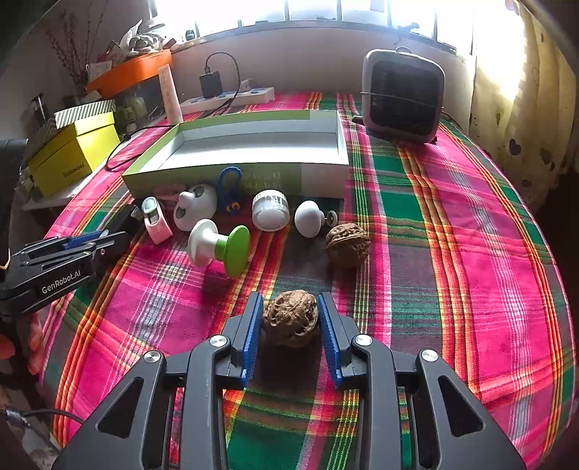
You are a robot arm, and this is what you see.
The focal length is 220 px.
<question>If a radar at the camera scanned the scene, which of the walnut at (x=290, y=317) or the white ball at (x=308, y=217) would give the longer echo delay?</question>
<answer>the white ball</answer>
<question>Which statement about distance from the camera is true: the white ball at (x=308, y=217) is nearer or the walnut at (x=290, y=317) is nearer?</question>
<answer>the walnut is nearer</answer>
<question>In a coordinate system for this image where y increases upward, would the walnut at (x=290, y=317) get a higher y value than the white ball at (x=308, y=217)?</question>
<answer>no</answer>
